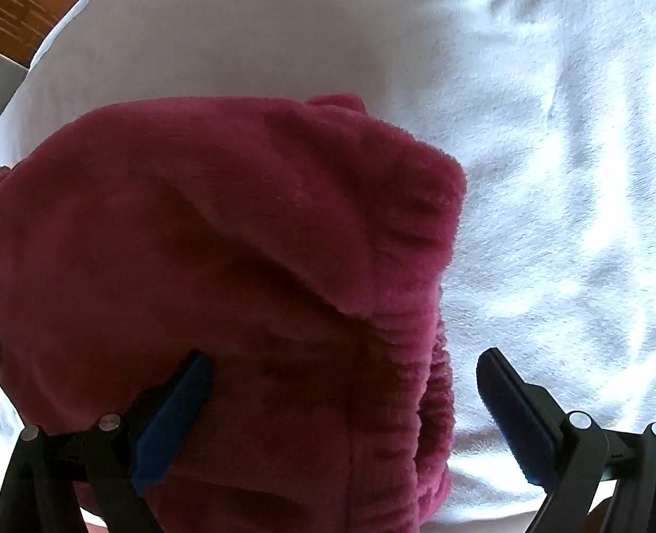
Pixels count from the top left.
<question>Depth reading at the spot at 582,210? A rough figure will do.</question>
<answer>13 cm</answer>
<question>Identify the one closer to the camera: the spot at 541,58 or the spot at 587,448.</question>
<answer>the spot at 587,448</answer>
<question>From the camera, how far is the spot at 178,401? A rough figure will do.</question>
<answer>9 cm</answer>
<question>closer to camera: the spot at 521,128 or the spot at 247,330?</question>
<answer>the spot at 247,330</answer>
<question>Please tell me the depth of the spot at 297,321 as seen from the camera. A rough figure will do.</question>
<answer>10 cm</answer>
